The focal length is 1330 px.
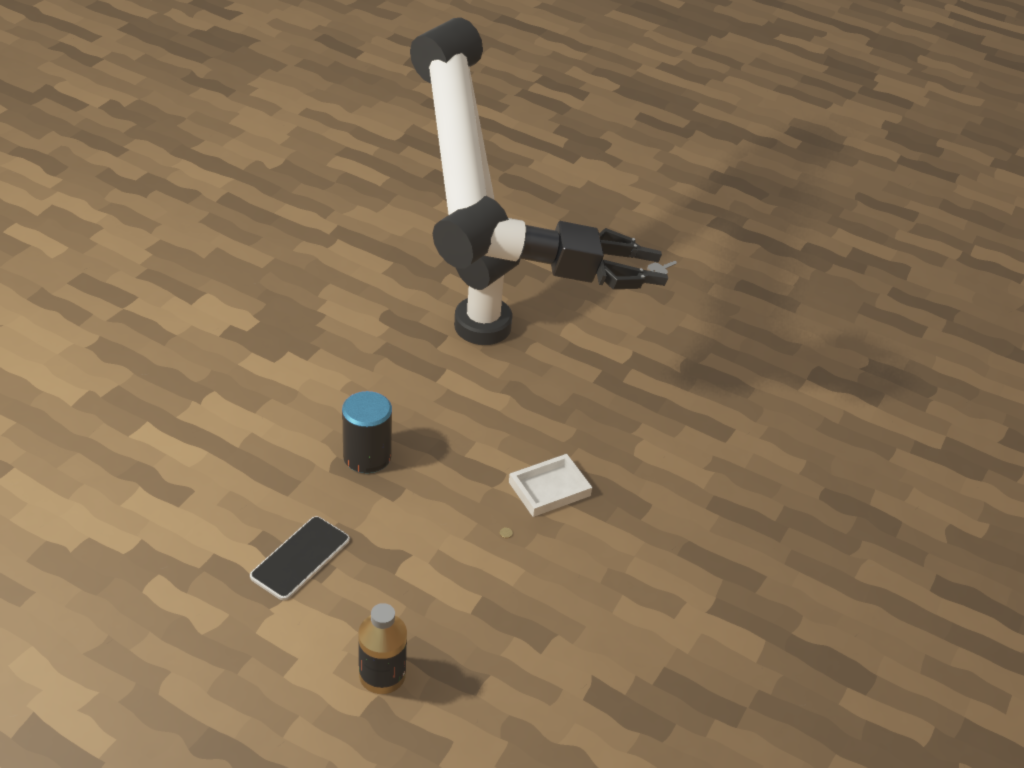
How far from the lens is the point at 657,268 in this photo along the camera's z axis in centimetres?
193.0

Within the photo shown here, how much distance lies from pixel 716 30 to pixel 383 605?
6.301ft

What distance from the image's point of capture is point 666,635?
1846mm

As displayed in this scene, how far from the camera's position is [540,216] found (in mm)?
2532

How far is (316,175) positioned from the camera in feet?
8.452

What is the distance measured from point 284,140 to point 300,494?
0.945m

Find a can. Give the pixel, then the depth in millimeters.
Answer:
(367, 431), 1956 millimeters

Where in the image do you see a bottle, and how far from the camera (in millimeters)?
(382, 650), 1679 millimeters

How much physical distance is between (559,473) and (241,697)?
0.598 m

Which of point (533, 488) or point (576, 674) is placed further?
point (533, 488)

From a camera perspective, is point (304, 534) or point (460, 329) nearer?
point (304, 534)

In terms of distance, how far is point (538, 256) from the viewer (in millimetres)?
1873

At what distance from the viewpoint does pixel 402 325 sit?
7.468 ft

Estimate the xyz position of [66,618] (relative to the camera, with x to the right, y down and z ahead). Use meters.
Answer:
(-0.601, 0.317, 1.794)

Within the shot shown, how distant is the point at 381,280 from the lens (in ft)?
7.742

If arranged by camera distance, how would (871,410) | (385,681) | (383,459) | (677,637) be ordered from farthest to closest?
(871,410), (383,459), (677,637), (385,681)

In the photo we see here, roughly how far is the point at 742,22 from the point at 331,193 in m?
1.189

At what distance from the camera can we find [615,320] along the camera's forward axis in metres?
2.327

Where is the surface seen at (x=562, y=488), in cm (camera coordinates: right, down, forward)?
(7.7, 15.9, 202.7)
